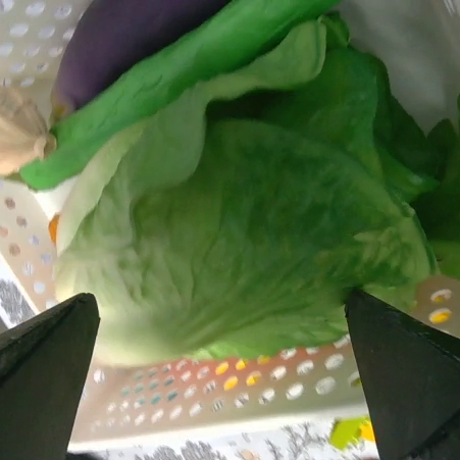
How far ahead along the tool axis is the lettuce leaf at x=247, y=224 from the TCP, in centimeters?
0.8
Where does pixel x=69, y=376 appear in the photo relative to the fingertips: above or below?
below
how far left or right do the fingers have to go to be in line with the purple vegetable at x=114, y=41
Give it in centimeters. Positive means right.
-4.6
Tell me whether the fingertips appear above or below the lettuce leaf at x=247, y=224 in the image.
below
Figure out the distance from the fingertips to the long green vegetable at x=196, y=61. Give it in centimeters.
8.8
